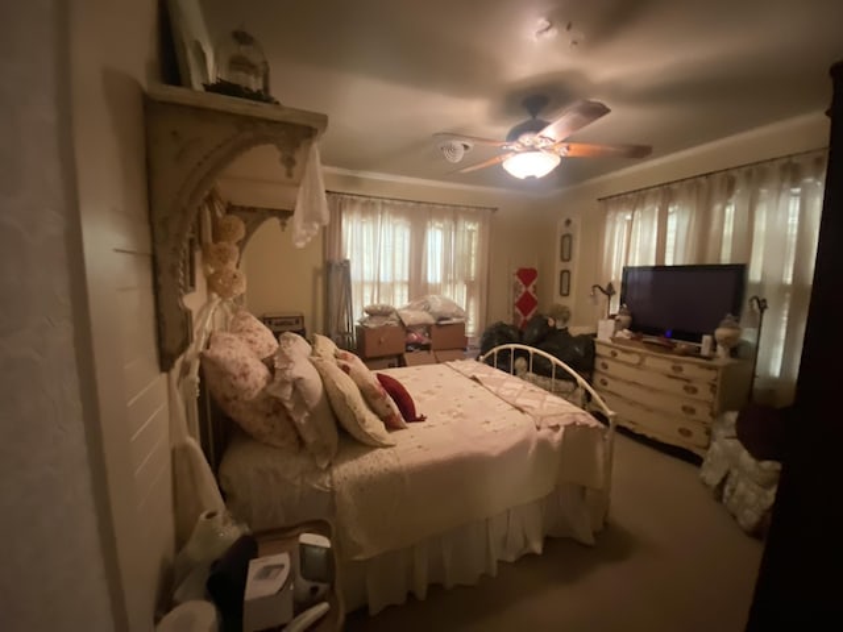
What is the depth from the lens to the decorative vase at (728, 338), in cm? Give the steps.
Edge pixels: (737, 316), (717, 356)
Actual size parallel to the image plane ≈ 34.4 cm
Size in the image = √((737 − 717)² + (356 − 316)²) = 45 px
Focal length ≈ 330 px
Distance from the camera = focal length × actual size ÷ size in the image = 330 × 34.4 ÷ 45 = 252.3 cm
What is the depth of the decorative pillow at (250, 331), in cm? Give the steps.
Edge pixels: (232, 314), (275, 353)
Actual size parallel to the image plane ≈ 31.3 cm
Size in the image = √((275 − 232)² + (353 − 314)²) = 58 px
Distance from the camera = focal length × actual size ÷ size in the image = 330 × 31.3 ÷ 58 = 178.1 cm
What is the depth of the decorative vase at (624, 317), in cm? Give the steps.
Edge pixels: (623, 303), (623, 330)
Actual size parallel to the image plane ≈ 28.2 cm
Size in the image = 330 − 303 = 27 px
Distance from the camera = focal length × actual size ÷ size in the image = 330 × 28.2 ÷ 27 = 344.7 cm
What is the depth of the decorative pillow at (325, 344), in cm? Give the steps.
Edge pixels: (311, 343), (339, 349)
Actual size parallel to the image plane ≈ 17.3 cm
Size in the image = √((339 − 311)² + (349 − 343)²) = 29 px
Distance from the camera = focal length × actual size ÷ size in the image = 330 × 17.3 ÷ 29 = 196.9 cm
